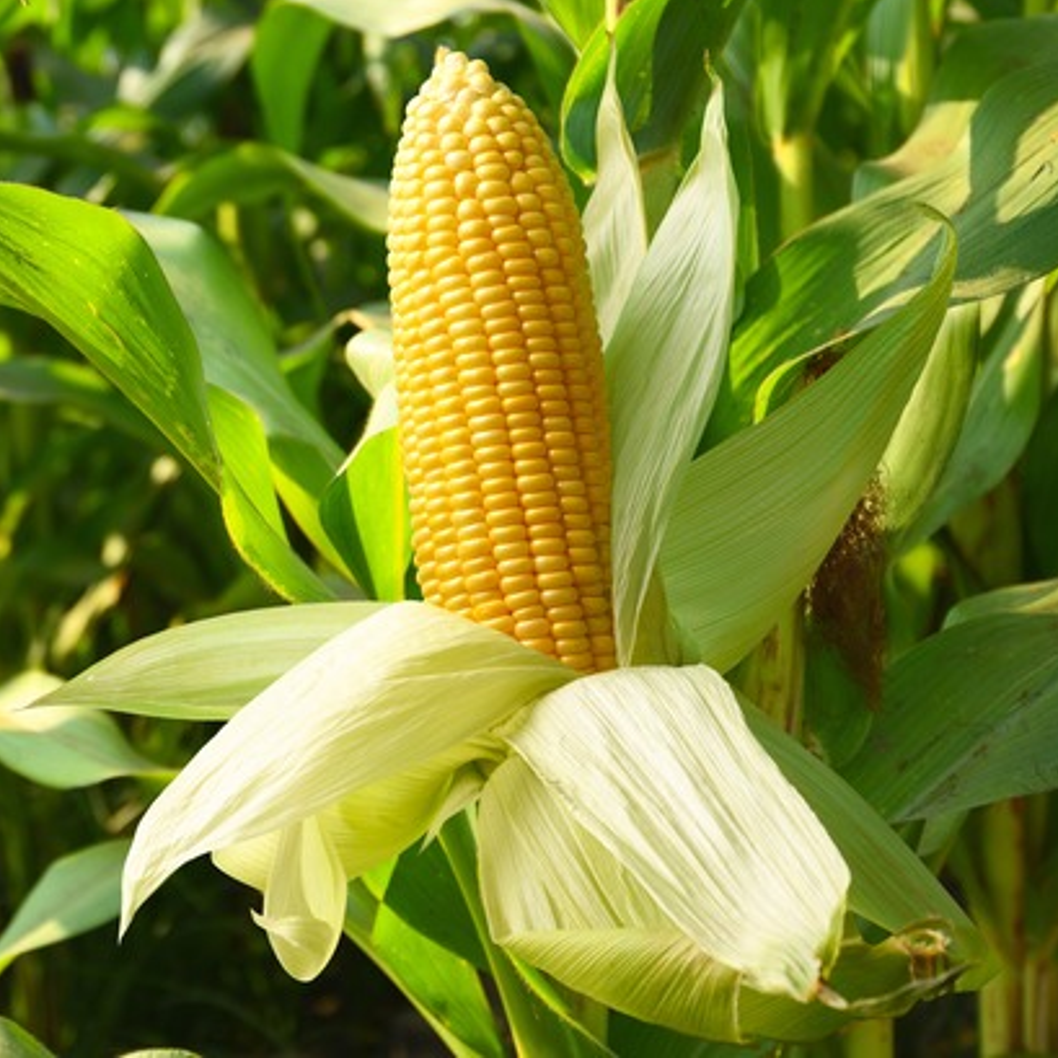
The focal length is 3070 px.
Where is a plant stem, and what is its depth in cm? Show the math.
Pixel: (1004, 927)
Opposite edges: (1004, 803), (1004, 1054)
Size in the image = 1054 - 803 = 251 px
True size ≈ 9.0 cm
Depth = focal length * true size / size in the image = 3070 * 9.0 / 251 = 110.1 cm
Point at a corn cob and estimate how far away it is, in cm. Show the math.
Pixel: (497, 373)
Opposite edges: (456, 53), (534, 647)
Size in the image = sqrt((534 - 456)^2 + (647 - 53)^2) = 599 px
True size ≈ 16.0 cm
Depth = focal length * true size / size in the image = 3070 * 16.0 / 599 = 82.0 cm
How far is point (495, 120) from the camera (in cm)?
83.0
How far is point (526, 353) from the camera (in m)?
0.81
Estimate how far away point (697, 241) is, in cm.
82.5
